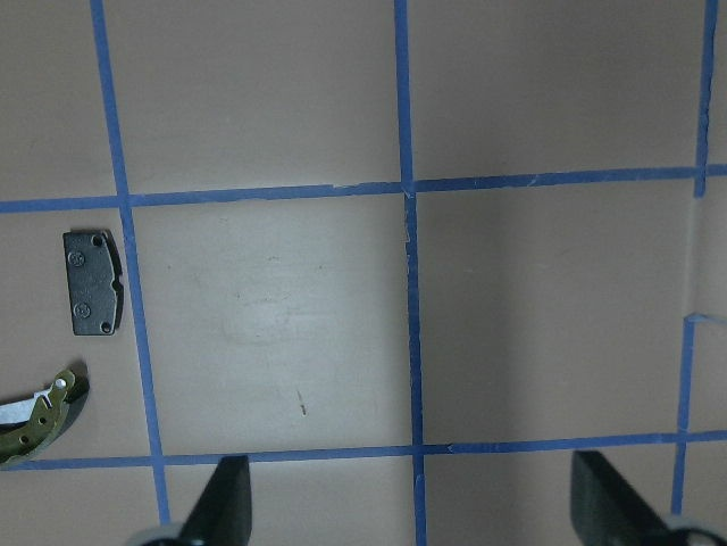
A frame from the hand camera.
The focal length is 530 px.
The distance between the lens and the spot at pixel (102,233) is 17in.
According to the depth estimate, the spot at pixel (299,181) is 17in from the camera.
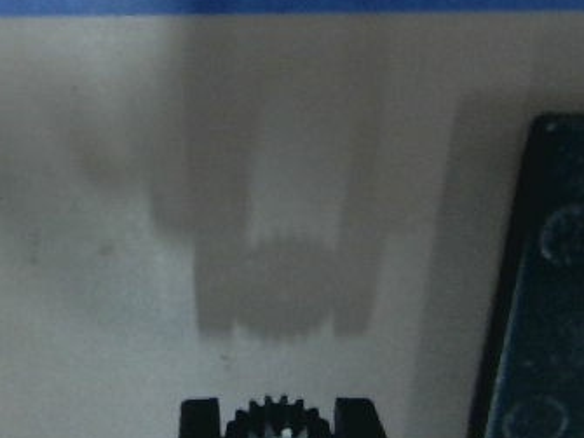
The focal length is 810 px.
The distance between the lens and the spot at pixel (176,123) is 6in.
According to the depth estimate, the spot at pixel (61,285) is 7in from the camera.
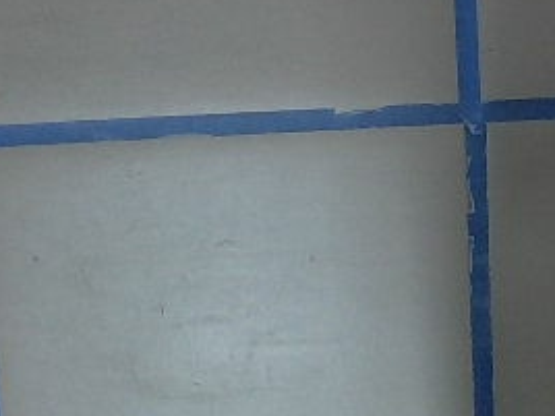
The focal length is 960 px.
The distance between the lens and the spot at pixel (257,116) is 18in.
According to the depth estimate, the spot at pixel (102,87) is 18in from the camera.
